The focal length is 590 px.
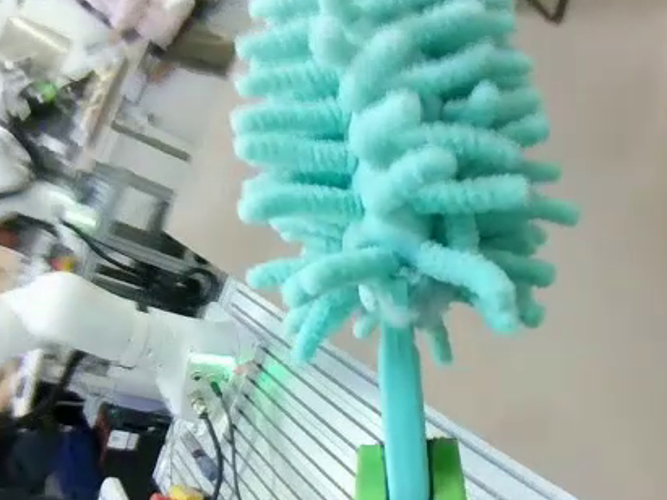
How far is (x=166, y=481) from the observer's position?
1203 millimetres

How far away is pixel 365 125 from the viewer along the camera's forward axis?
0.375 feet

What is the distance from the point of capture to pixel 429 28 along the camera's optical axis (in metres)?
0.117

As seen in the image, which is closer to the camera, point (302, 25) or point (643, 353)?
point (302, 25)

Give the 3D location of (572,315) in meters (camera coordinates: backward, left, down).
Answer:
(-0.456, -0.195, 0.052)

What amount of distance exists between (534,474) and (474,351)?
13.9cm

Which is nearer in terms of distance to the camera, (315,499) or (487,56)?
(487,56)

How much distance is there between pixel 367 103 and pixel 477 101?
0.074 ft

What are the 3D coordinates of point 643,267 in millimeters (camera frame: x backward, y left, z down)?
(-412, -237, 9)

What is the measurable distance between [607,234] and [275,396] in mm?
657

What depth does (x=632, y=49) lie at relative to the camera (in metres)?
0.483

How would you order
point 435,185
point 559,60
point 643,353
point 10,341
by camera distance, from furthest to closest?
point 10,341 → point 559,60 → point 643,353 → point 435,185

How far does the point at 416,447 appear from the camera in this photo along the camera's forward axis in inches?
4.60

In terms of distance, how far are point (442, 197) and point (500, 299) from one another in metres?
0.022

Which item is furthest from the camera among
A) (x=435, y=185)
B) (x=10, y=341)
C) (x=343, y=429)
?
(x=10, y=341)

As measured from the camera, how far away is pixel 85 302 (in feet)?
3.398

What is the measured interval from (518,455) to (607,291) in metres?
0.154

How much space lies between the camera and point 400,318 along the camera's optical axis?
4.70 inches

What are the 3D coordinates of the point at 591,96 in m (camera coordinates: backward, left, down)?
(-0.511, -0.239, -0.150)

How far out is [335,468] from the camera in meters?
0.766

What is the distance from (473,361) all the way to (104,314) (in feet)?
2.565

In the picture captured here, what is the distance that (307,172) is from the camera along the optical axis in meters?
0.125

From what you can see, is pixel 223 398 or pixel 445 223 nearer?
pixel 445 223
